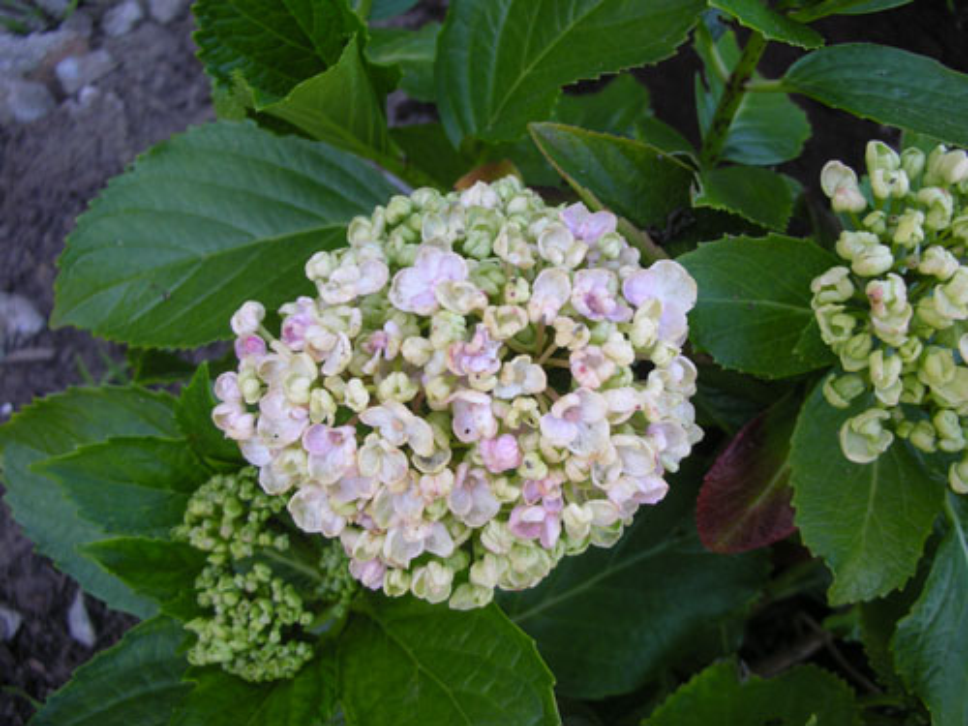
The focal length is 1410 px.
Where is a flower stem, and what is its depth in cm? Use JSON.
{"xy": [732, 99], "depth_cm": 49.0}
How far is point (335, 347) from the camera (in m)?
0.37
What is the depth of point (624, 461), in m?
0.38
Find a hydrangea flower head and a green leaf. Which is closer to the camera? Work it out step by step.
Hydrangea flower head: pixel (469, 392), depth ≈ 36.2 cm
Green leaf: pixel (208, 235), depth ≈ 49.0 cm
Compare the depths: 36.2 < 49.0
Answer: hydrangea flower head
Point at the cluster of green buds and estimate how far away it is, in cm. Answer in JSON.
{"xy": [250, 581], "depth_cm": 41.9}
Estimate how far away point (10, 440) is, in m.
0.51
